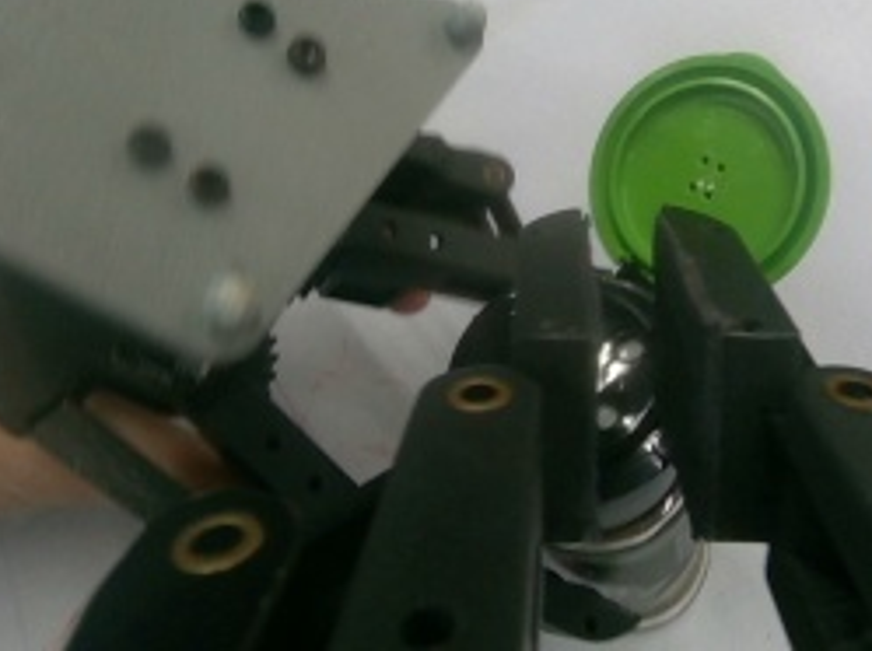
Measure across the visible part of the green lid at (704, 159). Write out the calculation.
Actual size ≈ 3.8 cm
Edges: (596, 145), (828, 177)
Apparent size = √((828 − 596)² + (177 − 145)²) = 234 px
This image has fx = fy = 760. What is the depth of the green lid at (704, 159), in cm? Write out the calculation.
Depth = focal length × actual size / apparent size = 760 × 3.8 / 234 = 12.3 cm
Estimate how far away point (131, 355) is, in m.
0.096
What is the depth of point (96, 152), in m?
0.060
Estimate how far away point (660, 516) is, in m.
0.126
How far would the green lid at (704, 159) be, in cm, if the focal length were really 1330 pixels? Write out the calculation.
Depth = focal length × actual size / apparent size = 1330 × 3.8 / 234 = 21.6 cm
